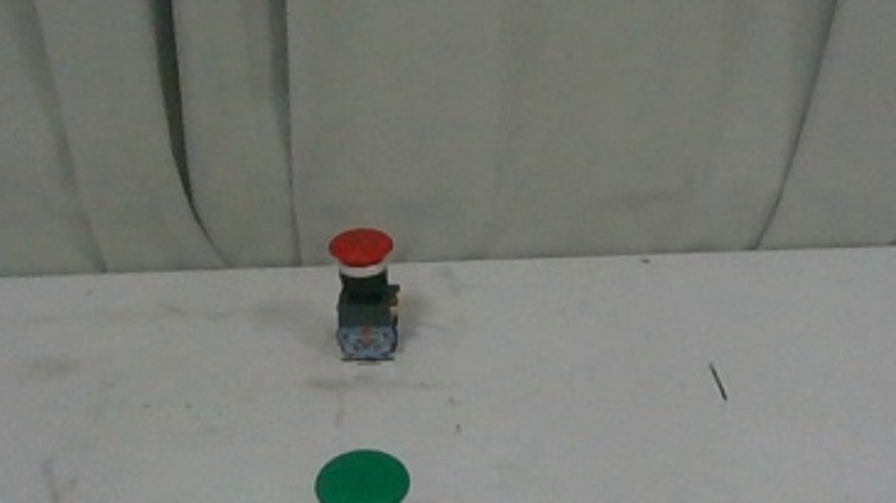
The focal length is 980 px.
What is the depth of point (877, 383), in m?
0.573
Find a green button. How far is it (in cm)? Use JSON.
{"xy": [364, 484], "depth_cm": 39.7}
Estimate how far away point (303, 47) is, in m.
0.597
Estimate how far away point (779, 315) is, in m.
0.643
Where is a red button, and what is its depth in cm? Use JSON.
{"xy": [357, 246], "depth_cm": 58.1}
